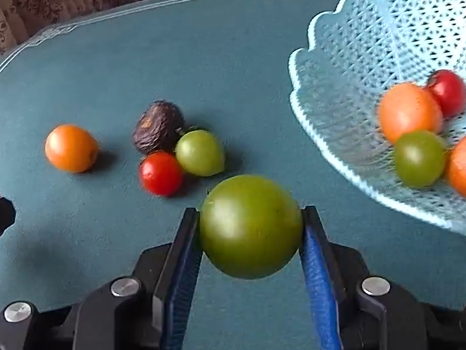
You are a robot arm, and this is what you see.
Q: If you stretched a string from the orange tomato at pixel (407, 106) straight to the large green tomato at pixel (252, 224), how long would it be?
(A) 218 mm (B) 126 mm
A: (B) 126 mm
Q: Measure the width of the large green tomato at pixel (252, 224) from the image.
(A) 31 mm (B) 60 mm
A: (A) 31 mm
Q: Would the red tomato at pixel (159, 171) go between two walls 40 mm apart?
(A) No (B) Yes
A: (B) Yes
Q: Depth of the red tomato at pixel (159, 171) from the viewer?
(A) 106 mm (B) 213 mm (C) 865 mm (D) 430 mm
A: (B) 213 mm
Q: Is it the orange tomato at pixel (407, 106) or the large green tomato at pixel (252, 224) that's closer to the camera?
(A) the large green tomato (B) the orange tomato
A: (A) the large green tomato
